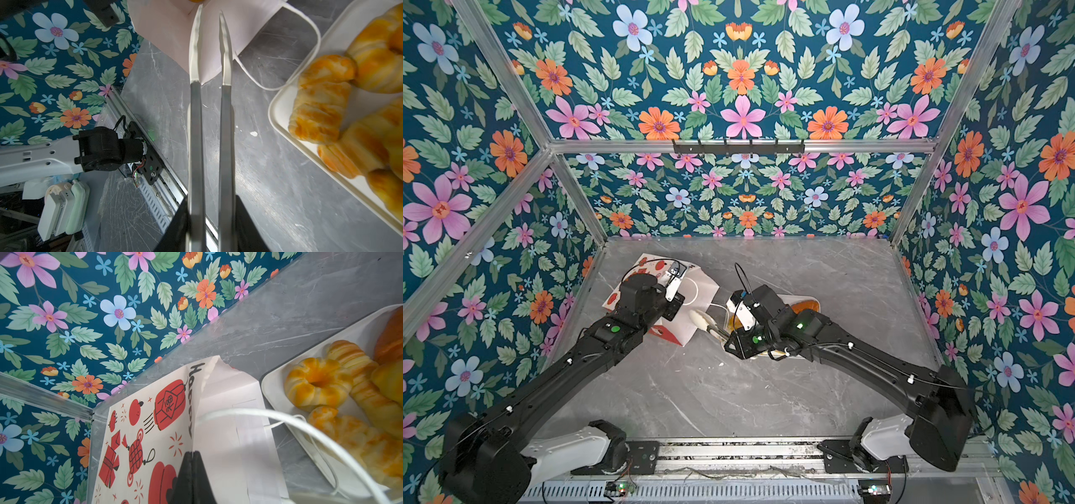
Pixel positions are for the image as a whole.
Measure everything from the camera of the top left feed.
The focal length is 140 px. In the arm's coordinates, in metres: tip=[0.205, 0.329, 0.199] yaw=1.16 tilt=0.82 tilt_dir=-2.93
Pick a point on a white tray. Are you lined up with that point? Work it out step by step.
White tray: at (281, 102)
Where the gripper would land if lowered straight down: (265, 168)
Offset right in the picture ≈ 0.035 m
Offset up in the picture ≈ 0.105 m
Picture right, in the arm's axes = (cos(yaw), sin(yaw)) = (cos(1.16), sin(1.16)) = (0.399, 0.917)
Picture up, in the arm's axes = (-sin(yaw), cos(yaw)) = (-0.917, 0.399)
Move = offset right × picture right + offset up × picture up = 0.035 × (0.399, 0.917) + 0.105 × (-0.917, 0.399) = (-0.082, 0.074) m
Target = tip + move = (0.205, 0.329) + (-0.082, 0.074) = (0.123, 0.403) m
Length of the move = √((-0.082)² + 0.074²) = 0.110 m
Lined up (within 0.02 m)? 0.110 ≥ 0.02, so no
